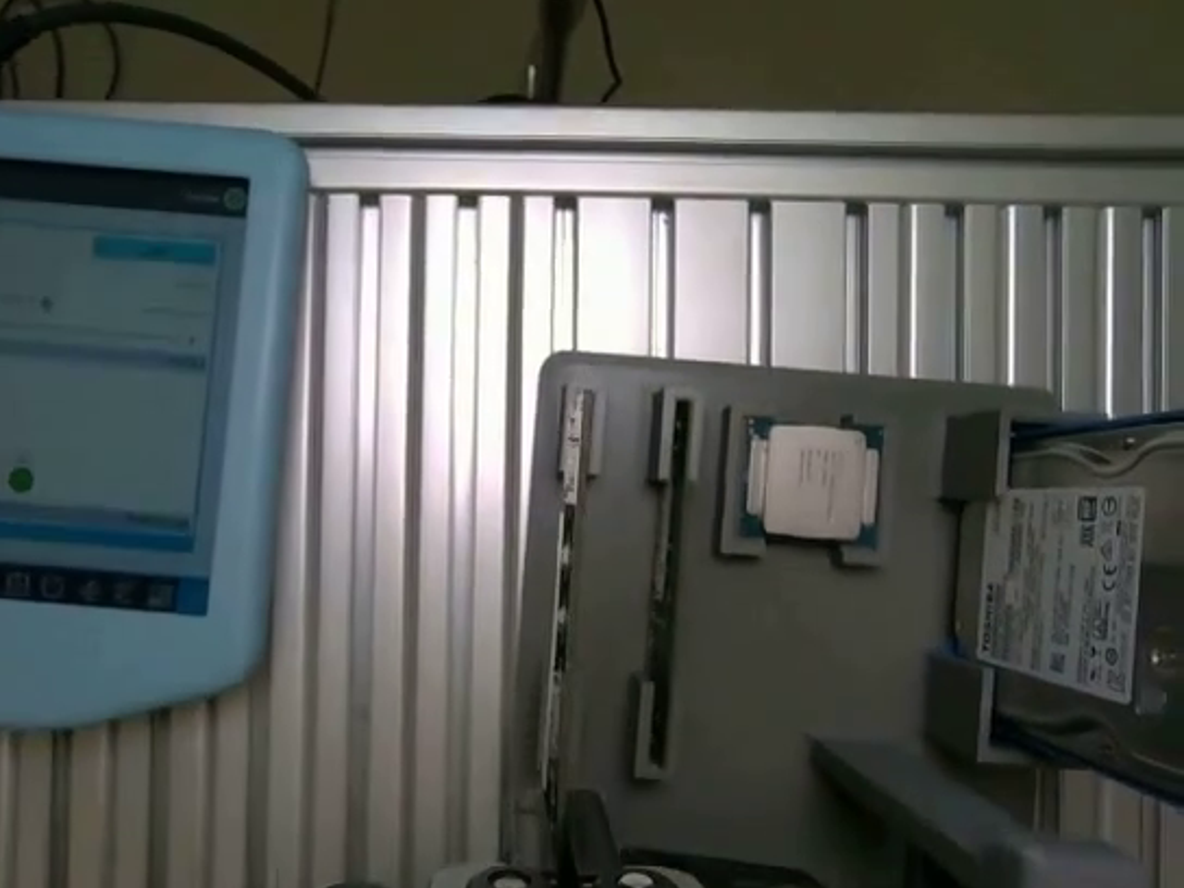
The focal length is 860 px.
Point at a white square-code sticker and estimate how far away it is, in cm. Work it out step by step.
Location: (1061, 564)
Endpoints: (1053, 682), (1065, 489)
Span in pixels = √((1065 − 1053)² + (682 − 489)²) = 193 px
True span ≈ 6.1 cm
Distance from the camera = focal length × true span / span in pixels = 860 × 6.1 / 193 = 27.2 cm
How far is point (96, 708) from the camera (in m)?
0.30
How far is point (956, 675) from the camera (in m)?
0.31
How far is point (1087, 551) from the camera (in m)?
0.26
